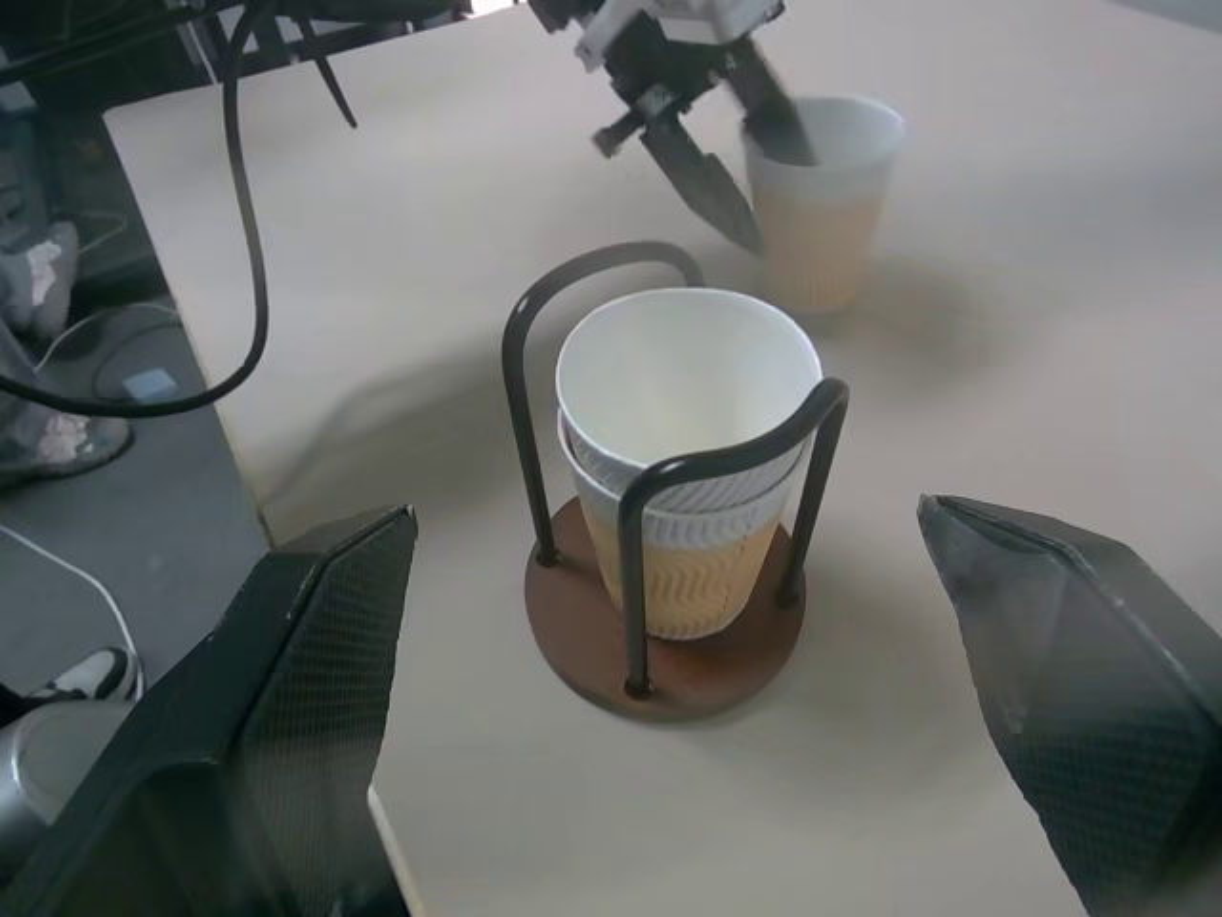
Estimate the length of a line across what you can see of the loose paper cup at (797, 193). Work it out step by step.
True size ≈ 6.4 cm
Endpoints: (747, 178), (877, 217)
Apparent size = √((877 − 747)² + (217 − 178)²) = 136 px
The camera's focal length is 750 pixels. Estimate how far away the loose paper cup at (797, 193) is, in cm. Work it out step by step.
Distance = focal length × true size ÷ apparent size = 750 × 6.4 ÷ 136 = 35.3 cm
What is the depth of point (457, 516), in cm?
31.8
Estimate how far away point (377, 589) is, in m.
0.09
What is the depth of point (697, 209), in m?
0.35
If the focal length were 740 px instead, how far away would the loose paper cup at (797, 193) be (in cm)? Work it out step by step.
Distance = focal length × true size ÷ apparent size = 740 × 6.4 ÷ 136 = 34.8 cm
